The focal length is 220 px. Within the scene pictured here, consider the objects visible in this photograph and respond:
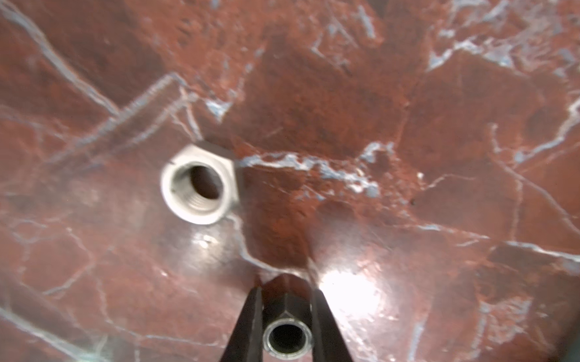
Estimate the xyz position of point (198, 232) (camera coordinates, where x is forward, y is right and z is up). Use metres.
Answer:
(0.090, -0.036, -0.019)

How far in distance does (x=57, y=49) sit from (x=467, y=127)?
140 millimetres

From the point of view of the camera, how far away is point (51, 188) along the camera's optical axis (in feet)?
0.28

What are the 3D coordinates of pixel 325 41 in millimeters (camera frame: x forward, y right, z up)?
(71, 11, 42)

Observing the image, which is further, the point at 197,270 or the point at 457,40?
the point at 197,270

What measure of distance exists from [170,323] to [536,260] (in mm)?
163

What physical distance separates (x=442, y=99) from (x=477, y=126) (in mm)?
17

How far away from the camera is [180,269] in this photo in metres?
0.09

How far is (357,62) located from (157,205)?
0.09 meters

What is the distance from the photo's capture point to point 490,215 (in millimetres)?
89

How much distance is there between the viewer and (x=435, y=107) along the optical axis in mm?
77

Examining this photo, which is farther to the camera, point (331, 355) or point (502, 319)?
point (502, 319)

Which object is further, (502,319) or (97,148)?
(502,319)

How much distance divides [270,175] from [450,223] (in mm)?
75

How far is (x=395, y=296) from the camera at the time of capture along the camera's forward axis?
3.91 inches

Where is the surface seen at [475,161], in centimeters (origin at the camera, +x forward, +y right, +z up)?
(8.3, 7.0, 0.7)

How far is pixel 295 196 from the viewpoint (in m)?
0.09

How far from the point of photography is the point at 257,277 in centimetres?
9.6

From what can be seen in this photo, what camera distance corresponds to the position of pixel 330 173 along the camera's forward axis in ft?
0.27

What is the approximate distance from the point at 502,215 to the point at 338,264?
0.07 meters

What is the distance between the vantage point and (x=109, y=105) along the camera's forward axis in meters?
0.08
